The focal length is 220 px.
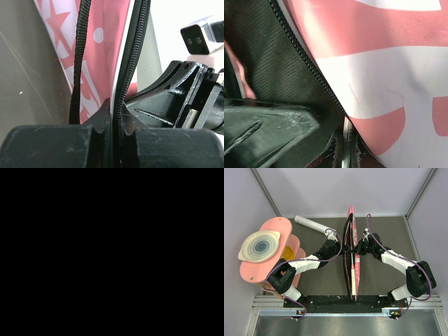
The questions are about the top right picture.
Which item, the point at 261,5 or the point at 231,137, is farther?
the point at 231,137

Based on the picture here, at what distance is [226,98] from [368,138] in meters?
0.087

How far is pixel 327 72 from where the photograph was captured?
0.377ft

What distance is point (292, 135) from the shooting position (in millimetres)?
132

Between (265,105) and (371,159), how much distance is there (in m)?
0.069

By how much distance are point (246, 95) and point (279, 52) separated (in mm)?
35

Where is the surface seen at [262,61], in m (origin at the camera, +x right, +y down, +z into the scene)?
(-0.040, -0.012, 0.127)

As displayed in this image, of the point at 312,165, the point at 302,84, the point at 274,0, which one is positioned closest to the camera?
the point at 312,165

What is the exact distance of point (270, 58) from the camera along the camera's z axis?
0.411 feet

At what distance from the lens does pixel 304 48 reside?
0.374 ft

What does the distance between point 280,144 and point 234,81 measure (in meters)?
0.045

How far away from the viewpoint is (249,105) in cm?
13.0

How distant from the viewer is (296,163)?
0.499ft

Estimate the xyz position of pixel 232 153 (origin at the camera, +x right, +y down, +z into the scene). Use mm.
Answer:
(-67, 45, 144)

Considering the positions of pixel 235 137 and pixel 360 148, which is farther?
pixel 235 137

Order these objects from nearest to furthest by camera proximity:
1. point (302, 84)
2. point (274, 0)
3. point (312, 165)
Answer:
point (312, 165), point (274, 0), point (302, 84)

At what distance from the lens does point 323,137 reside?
0.141 metres

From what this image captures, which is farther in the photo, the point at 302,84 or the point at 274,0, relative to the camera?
the point at 302,84

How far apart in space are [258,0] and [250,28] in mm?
15

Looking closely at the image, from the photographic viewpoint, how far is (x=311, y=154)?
147mm

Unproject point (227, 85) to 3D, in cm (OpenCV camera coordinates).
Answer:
(-6.3, 0.1, 13.5)

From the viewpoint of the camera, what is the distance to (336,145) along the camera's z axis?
0.378 ft

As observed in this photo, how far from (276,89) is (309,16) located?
4.7 cm
